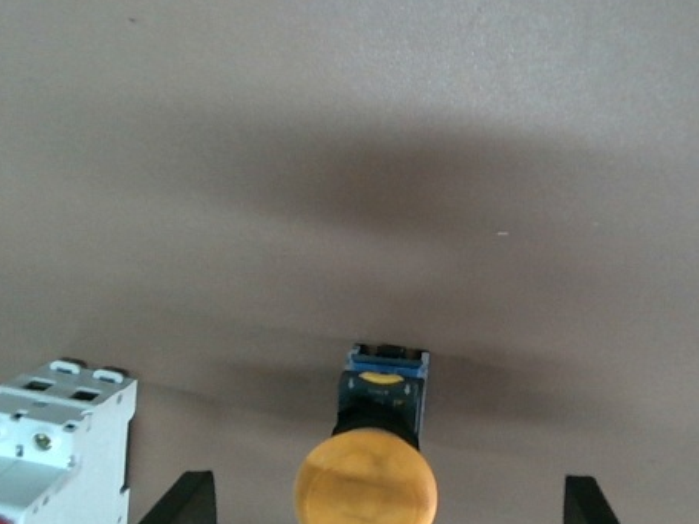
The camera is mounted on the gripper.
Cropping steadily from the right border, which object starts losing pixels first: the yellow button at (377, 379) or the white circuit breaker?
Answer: the yellow button
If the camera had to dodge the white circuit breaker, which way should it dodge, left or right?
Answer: right
